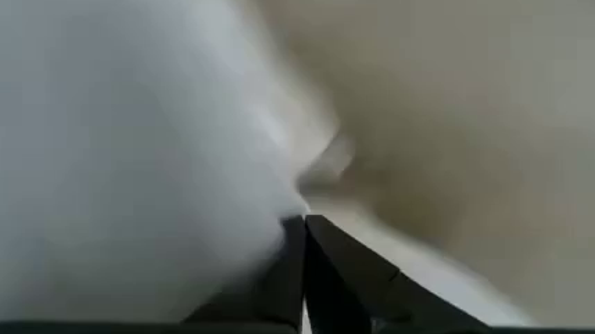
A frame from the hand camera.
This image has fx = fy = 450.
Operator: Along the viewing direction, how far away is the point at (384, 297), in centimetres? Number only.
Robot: 6.7
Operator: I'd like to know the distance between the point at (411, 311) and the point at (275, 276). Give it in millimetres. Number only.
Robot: 21
